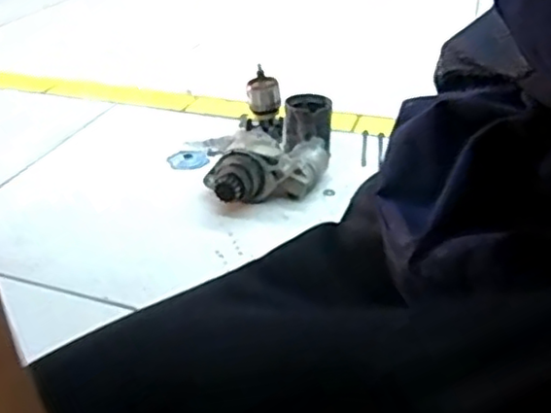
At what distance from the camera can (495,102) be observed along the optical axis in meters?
0.38

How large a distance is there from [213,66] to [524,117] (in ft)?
8.02

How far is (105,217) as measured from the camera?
867 millimetres

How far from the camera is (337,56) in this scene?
291.0cm

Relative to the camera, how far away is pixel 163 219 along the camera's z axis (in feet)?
2.85

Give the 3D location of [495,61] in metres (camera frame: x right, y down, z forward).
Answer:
(0.125, -0.084, 0.387)

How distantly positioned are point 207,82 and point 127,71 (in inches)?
13.54

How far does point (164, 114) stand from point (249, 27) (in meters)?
1.69

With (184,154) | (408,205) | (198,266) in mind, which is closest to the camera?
(408,205)

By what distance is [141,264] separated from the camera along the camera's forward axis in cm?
77.6

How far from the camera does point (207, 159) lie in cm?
100.4

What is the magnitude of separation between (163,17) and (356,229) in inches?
95.82

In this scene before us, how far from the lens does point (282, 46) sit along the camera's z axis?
279.2 centimetres

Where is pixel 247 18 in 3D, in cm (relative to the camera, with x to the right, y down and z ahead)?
(-12.2, -80.6, 274.1)

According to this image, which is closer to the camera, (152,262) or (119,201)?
(152,262)

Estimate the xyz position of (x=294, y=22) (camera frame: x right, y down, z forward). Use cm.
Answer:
(8.2, -79.9, 280.1)

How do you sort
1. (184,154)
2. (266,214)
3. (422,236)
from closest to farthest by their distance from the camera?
(422,236) → (266,214) → (184,154)

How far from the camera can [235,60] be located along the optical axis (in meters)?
2.74

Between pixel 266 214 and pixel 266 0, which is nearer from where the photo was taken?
pixel 266 214

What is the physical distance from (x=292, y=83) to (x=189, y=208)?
198.5cm

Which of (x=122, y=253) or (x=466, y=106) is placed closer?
(x=466, y=106)

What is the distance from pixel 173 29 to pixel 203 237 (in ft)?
6.67

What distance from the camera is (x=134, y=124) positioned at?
45.03 inches
